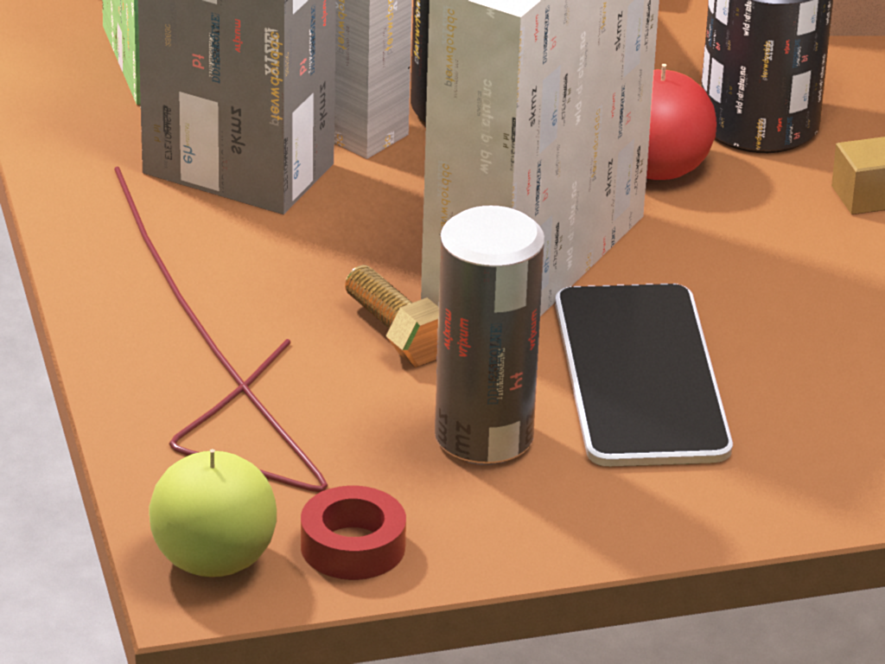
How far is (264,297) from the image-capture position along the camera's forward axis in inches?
77.25

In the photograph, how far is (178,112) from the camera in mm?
2027

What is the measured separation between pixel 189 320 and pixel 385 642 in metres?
0.279

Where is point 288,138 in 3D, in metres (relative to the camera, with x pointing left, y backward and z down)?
(0.089, -2.007, -0.112)

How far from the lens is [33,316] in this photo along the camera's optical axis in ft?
6.497

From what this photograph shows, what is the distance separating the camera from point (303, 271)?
1985mm

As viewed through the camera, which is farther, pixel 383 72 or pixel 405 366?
pixel 383 72

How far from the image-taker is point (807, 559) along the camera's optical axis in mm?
1786

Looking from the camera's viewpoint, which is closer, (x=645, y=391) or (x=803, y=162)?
(x=645, y=391)

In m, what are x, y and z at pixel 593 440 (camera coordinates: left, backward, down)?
(-0.080, -1.847, 0.058)

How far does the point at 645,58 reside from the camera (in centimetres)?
196.7

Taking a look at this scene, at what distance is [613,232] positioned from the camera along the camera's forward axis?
2.008m

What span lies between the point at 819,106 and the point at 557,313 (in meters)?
0.258

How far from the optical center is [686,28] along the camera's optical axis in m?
2.225

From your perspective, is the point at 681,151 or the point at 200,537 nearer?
the point at 200,537

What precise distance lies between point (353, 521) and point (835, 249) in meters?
0.385

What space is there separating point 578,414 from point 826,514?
0.150 m
